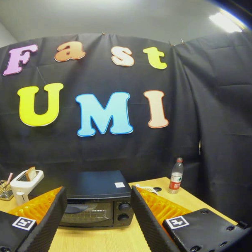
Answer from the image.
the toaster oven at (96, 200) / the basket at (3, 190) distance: 0.542 meters
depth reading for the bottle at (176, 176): 0.606 meters
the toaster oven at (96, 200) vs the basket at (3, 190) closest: The toaster oven
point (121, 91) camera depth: 0.897 meters
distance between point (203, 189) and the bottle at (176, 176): 0.432 meters
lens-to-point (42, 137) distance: 0.712 meters
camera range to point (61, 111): 0.764 meters
